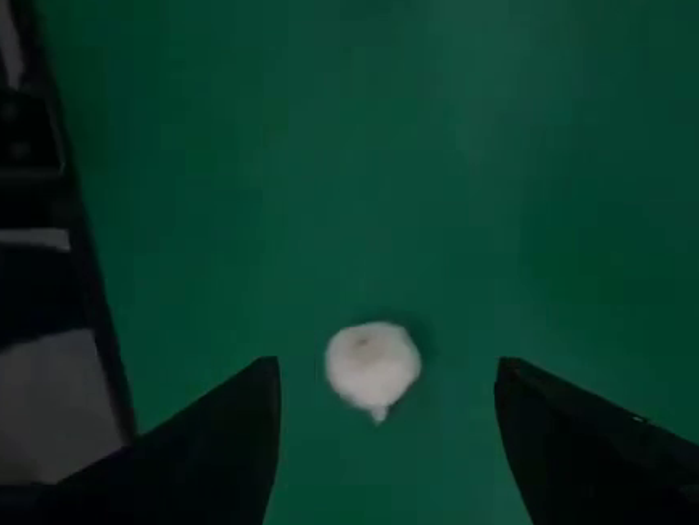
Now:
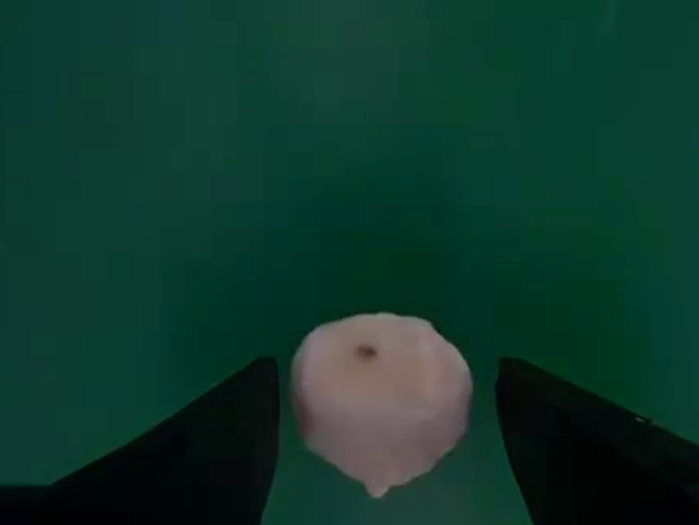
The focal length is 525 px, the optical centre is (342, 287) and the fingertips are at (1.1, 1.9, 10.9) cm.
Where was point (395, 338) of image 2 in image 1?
[378, 335]
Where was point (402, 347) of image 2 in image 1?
[381, 339]
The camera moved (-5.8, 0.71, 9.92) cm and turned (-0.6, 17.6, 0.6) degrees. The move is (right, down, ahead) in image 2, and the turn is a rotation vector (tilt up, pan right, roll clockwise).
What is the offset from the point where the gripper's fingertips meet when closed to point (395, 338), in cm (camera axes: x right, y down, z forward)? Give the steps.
Same point in image 1: (378, 335)
Lens distortion: small
Without the rotation = (378, 335) rotated by (0.6, -17.6, -0.6) degrees = (215, 331)
Disparity in x = 215 - 395 = -180 px
Pixels from centre = 215 - 342 = -127 px
Depth = (focal length * move right - pixels from centre * move ahead) / disparity = (525 * (-5.8) - (-127) * 9.92) / (-180) = (-3045 - (-1259.84)) / (-180) = -1785.16 / (-180) = 9.9 cm
Right of the camera = (x - centre x) * depth / focal length = (395 - 342) * 9.9 / 525 = 1.0 cm
Down from the camera = (y - centre y) * depth / focal length = (338 - 287) * 9.9 / 525 = 1.0 cm
Offset = (right, down, depth) - fingertips = (1.0, 1.0, 9.9) - (1.1, 1.9, 10.9) = (-0.1, -0.9, -1.0) cm
Would closing now pinch that exact spot? maybe
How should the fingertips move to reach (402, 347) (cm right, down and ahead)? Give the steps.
Same point in image 1: (381, 339)
Lens distortion: small
Without the rotation = (381, 339) rotated by (0.6, -17.6, -0.6) degrees = (218, 335)
Disparity in x = 218 - 402 = -184 px
Pixels from centre = 218 - 342 = -124 px
Depth = (focal length * move right - pixels from centre * move ahead) / disparity = (525 * (-5.8) - (-124) * 9.92) / (-184) = (-3045 - (-1230.08)) / (-184) = -1814.92 / (-184) = 9.9 cm
Right of the camera = (x - centre x) * depth / focal length = (402 - 342) * 9.9 / 525 = 1.1 cm
Down from the camera = (y - centre y) * depth / focal length = (347 - 287) * 9.9 / 525 = 1.1 cm
Offset = (right, down, depth) - fingertips = (1.1, 1.1, 9.9) - (1.1, 1.9, 10.9) = (0.0, -0.8, -1.0) cm
Would closing now pinch that exact spot? maybe
